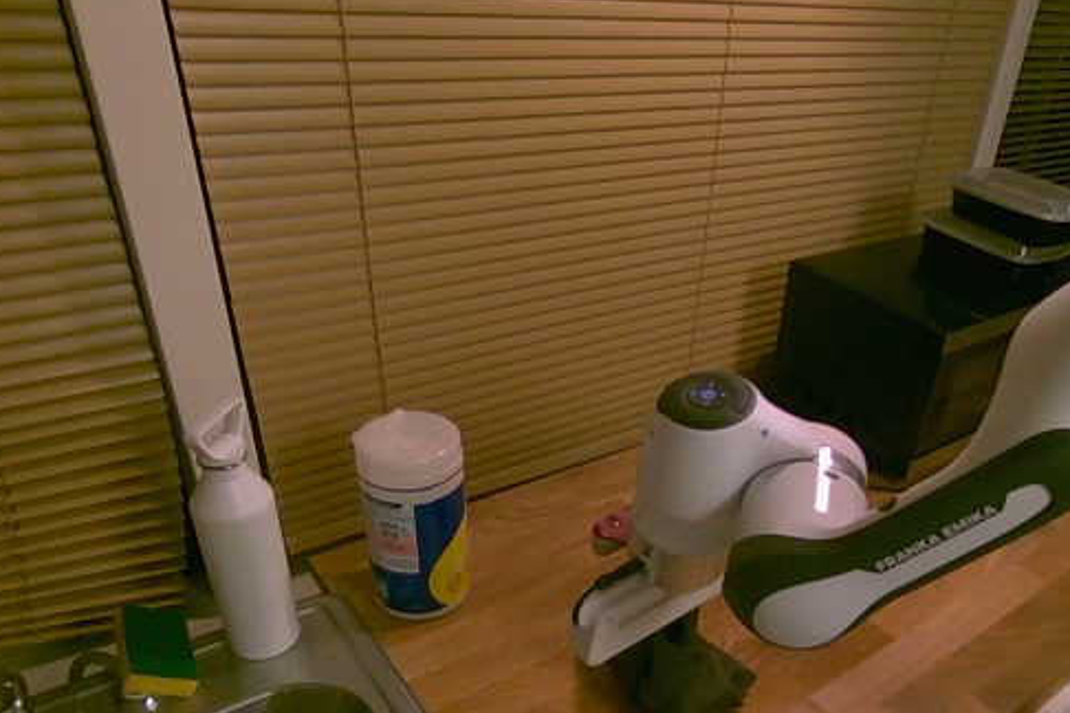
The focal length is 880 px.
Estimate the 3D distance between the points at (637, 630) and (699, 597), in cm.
6.9
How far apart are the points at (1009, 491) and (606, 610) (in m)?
0.327
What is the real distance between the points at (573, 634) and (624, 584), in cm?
7.0
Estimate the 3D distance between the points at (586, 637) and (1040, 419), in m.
0.393
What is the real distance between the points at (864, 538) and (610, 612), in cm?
23.8
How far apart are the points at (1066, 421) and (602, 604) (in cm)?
37.2
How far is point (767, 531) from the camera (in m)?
0.601
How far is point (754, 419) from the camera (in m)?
0.619
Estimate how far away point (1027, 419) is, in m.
0.517
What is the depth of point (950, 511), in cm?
53.2
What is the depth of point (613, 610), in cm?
71.0
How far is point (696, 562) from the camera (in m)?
0.696
